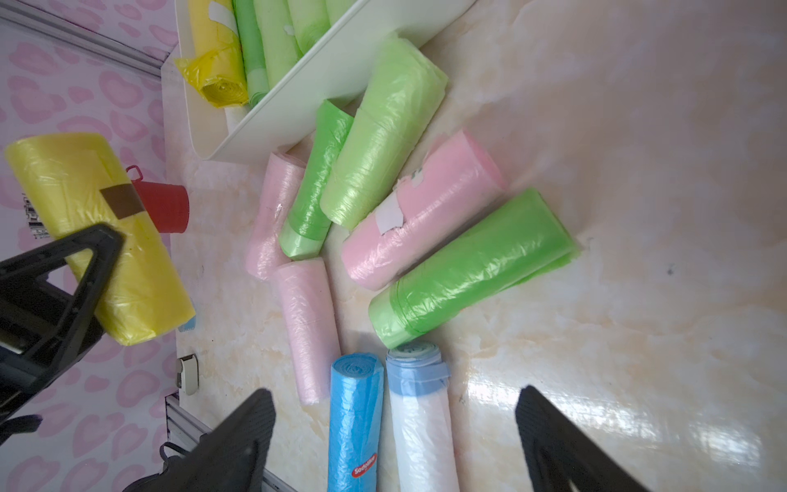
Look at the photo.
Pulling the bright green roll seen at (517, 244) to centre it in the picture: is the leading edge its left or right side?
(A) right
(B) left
(B) left
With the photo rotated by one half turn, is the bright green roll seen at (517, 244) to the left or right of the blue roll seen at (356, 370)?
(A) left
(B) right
(A) left
